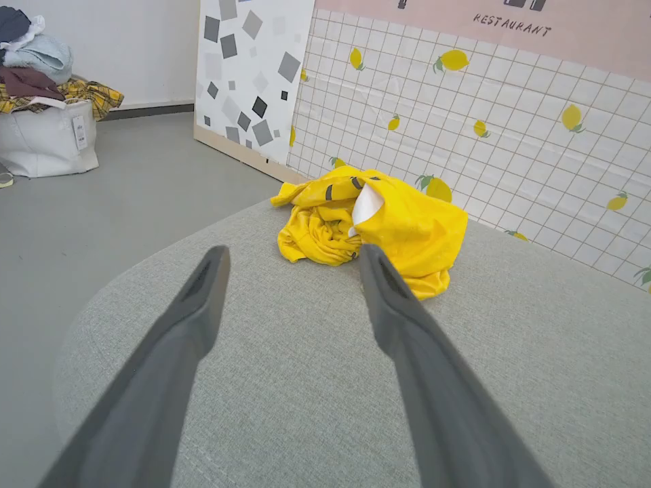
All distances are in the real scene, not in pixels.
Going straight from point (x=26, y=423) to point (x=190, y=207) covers 72.8 cm.
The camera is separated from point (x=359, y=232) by 31.9 cm.
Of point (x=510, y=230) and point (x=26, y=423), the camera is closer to point (x=26, y=423).
